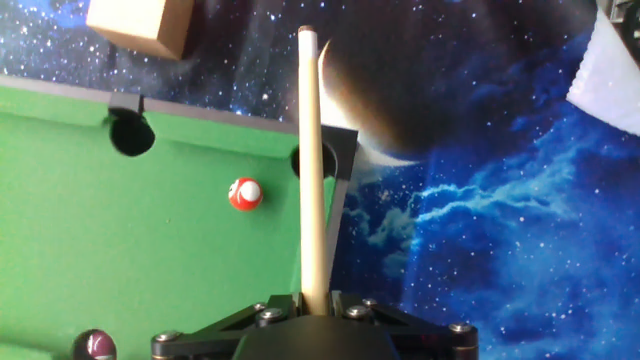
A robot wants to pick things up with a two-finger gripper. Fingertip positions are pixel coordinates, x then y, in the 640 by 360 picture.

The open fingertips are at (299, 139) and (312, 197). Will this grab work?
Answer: No

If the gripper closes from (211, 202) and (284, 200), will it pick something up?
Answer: Yes

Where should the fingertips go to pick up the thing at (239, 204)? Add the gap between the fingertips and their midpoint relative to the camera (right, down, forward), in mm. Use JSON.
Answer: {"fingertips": [[244, 164], [252, 222]], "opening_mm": 45, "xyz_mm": [-57, 14, 345]}

